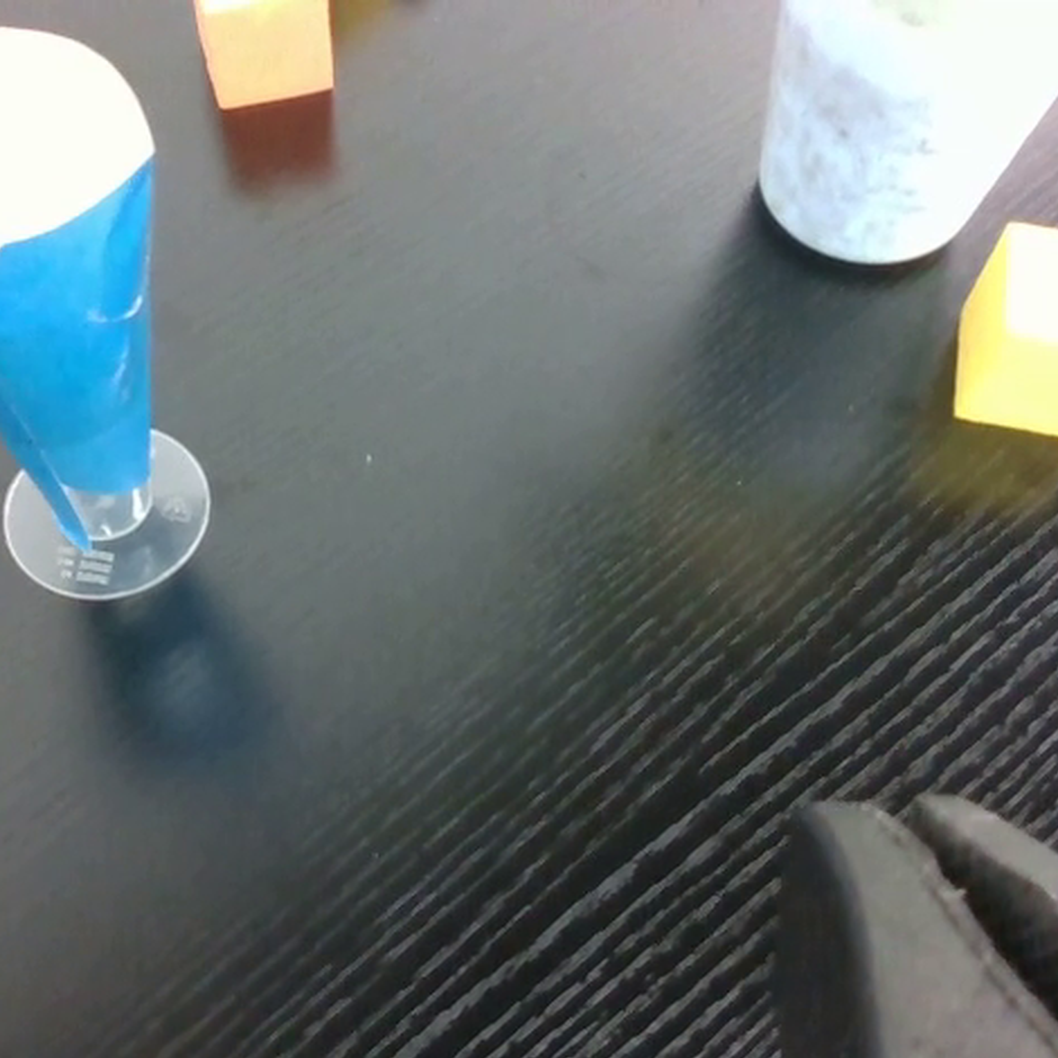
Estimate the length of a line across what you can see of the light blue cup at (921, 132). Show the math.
Physical size ≈ 6.7 cm
Endpoints: (764, 132), (1032, 132)
Apparent size = 1032 - 764 = 268 px
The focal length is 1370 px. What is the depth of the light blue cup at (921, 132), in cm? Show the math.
Depth = focal length * physical size / apparent size = 1370 * 6.7 / 268 = 34.2 cm
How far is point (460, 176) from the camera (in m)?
0.42
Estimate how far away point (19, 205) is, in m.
0.23
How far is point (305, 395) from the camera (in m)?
0.37
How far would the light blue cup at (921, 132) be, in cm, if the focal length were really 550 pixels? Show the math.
Depth = focal length * physical size / apparent size = 550 * 6.7 / 268 = 13.8 cm
